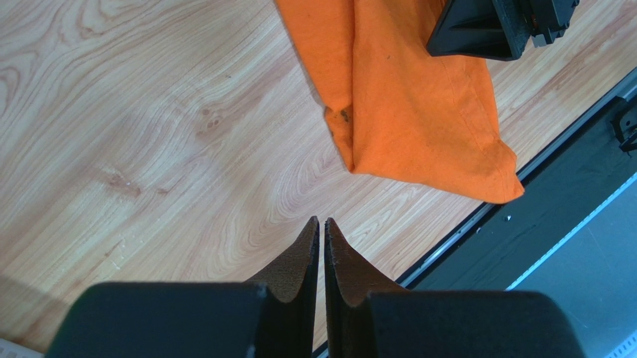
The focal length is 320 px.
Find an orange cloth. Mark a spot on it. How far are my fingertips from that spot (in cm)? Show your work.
Where the fingertips would meet: at (321, 223), depth ≈ 14.9 cm
Orange cloth: at (410, 101), depth ≈ 29.7 cm
Forward = object depth - fingertip depth = 29.7 - 14.9 = 14.8 cm
Right of the fingertips ≈ 8.1 cm
Down from the fingertips ≈ -9.4 cm
Total distance = √(forward² + right² + down²) = √(14.8² + 8.1² + (-9.4)²) = 19.3 cm
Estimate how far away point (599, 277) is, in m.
0.490
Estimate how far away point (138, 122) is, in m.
0.252
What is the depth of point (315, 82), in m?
0.272
